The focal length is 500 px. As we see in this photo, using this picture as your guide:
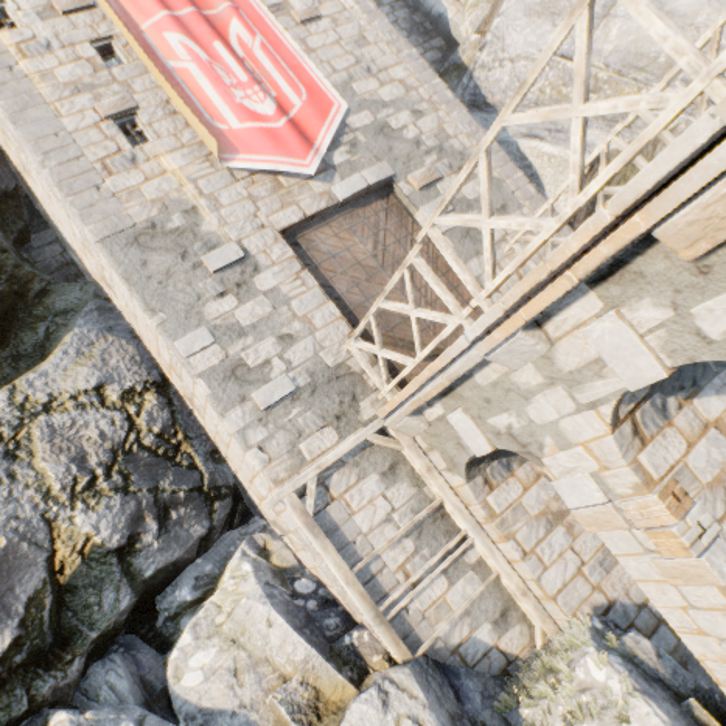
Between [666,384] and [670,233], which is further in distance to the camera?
[666,384]

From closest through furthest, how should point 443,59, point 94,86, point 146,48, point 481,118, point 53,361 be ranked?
point 53,361 → point 94,86 → point 146,48 → point 481,118 → point 443,59

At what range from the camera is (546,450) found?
251 inches

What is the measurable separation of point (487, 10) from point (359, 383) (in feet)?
51.0

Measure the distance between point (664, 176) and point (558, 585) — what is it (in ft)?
21.4

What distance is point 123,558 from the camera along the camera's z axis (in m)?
7.45

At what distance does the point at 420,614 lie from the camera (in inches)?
301

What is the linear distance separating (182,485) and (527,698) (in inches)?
256

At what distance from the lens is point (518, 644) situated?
7.98 m

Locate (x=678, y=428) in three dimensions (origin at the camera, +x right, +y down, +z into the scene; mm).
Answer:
(3541, 788, 6016)

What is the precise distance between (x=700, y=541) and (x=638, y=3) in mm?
4865

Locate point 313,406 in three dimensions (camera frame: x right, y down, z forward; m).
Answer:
(-0.89, 0.79, 8.53)

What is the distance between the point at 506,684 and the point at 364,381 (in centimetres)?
541

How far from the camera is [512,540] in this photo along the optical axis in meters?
8.09

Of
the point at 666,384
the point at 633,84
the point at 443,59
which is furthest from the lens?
the point at 443,59

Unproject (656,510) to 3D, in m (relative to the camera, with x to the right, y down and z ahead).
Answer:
(3.11, 1.62, 5.55)

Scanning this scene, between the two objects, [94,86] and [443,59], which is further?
[443,59]

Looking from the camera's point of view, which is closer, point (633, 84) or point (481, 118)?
point (633, 84)

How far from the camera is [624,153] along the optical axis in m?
3.98

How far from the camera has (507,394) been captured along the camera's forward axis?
642 cm

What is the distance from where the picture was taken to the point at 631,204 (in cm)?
406

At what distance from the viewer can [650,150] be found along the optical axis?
1313cm

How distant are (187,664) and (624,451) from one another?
6.73 meters
